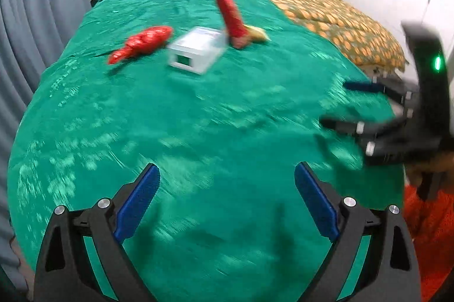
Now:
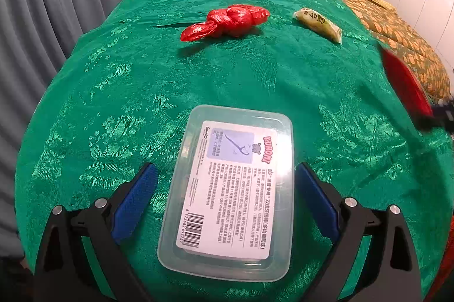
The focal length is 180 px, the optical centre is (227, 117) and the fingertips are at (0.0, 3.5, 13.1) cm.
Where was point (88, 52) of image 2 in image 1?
[50, 83]
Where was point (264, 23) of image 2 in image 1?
[172, 38]
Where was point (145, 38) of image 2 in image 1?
[88, 66]
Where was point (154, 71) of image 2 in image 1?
[92, 88]
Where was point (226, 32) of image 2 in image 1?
[140, 51]
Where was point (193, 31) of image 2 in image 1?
[115, 56]
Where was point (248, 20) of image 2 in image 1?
[154, 40]
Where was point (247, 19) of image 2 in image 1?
[153, 39]
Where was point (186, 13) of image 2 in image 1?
[117, 41]
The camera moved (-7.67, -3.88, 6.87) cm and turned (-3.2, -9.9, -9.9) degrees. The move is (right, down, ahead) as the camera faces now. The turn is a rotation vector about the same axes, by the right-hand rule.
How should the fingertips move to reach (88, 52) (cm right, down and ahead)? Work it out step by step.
Match in image 1: (50, 83)
Lens distortion: too large to triangulate
Depth ≈ 19.1 cm
Right of the camera ≈ -20.4 cm
Down from the camera ≈ -9.4 cm
Offset = (right, down, depth) - fingertips = (-20.4, -9.4, 19.1) - (0.0, 3.5, 13.1) = (-20.4, -12.9, 6.0) cm
Is that point where the fingertips would close? no
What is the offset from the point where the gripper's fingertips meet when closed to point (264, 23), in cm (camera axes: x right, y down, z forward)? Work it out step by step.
Match in image 1: (172, 38)
Lens distortion: too large to triangulate
Depth ≈ 25.0 cm
Right of the camera ≈ 5.8 cm
Down from the camera ≈ -14.7 cm
Offset = (right, down, depth) - fingertips = (5.8, -14.7, 25.0) - (0.0, 3.5, 13.1) = (5.8, -18.2, 11.9) cm
Is that point where the fingertips would close? no
